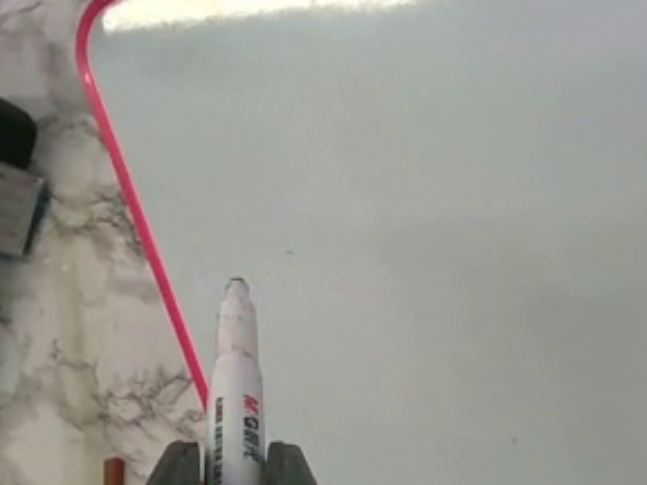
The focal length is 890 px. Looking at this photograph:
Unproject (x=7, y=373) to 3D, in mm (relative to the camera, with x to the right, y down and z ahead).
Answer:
(-238, 99, 647)

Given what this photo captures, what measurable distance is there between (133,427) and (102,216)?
0.165 m

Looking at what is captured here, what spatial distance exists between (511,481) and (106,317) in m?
0.350

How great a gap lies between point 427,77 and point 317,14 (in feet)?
0.151

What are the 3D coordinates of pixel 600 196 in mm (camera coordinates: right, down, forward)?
(89, -14, 292)

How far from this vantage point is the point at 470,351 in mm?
324

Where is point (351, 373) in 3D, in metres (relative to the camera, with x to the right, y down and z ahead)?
(0.011, 0.053, 0.350)

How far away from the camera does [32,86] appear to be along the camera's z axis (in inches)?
29.33

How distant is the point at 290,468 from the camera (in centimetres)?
12.0

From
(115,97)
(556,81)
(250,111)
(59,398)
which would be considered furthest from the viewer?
(59,398)

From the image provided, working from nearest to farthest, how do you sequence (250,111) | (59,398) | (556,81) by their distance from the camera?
(556,81) < (250,111) < (59,398)

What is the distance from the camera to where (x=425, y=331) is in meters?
0.331

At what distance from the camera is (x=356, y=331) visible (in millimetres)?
345

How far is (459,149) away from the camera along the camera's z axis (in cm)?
30.9

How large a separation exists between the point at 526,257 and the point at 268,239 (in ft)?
0.336

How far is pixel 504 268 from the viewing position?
31.2cm

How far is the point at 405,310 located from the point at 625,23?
0.401 feet

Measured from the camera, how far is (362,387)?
34.9cm

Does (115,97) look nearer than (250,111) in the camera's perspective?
No

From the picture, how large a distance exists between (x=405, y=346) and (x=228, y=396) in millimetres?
197

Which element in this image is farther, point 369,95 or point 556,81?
point 369,95

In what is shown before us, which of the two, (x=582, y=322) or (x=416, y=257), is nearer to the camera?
(x=582, y=322)

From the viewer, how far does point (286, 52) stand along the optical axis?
0.329 metres
